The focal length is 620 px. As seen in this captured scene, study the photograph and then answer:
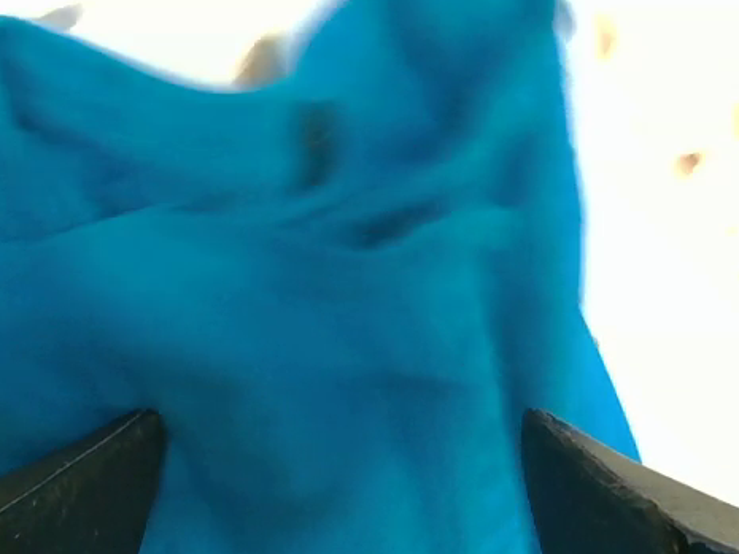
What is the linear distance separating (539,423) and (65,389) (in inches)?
3.98

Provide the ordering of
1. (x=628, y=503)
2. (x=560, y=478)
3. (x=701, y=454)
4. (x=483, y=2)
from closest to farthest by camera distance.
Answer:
(x=628, y=503) → (x=560, y=478) → (x=483, y=2) → (x=701, y=454)

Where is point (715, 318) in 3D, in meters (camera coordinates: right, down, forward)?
(0.131, 0.016, 0.231)

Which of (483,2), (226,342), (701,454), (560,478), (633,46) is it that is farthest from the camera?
(701,454)

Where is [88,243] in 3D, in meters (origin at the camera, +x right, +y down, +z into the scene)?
(-0.057, -0.007, 0.127)

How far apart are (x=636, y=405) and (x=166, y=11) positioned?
19.1cm

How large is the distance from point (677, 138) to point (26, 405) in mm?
210

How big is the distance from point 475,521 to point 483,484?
1.0cm

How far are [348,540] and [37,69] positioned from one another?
0.126 m

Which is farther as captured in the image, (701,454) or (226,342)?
(701,454)

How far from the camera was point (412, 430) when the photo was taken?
6.07 inches

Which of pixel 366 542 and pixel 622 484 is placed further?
pixel 366 542

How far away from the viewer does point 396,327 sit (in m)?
0.149

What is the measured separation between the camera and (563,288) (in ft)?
0.565

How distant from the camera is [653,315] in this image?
21.6 cm

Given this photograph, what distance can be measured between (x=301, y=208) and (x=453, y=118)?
0.153 feet

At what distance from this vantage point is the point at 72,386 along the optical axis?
13.1 centimetres

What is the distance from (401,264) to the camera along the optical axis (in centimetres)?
15.0

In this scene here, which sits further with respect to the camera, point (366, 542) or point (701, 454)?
point (701, 454)

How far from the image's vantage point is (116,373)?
0.132 m

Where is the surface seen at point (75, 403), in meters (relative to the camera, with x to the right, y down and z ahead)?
(-0.063, 0.027, 0.131)

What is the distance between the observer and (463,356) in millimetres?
157

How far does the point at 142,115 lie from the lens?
5.15 inches
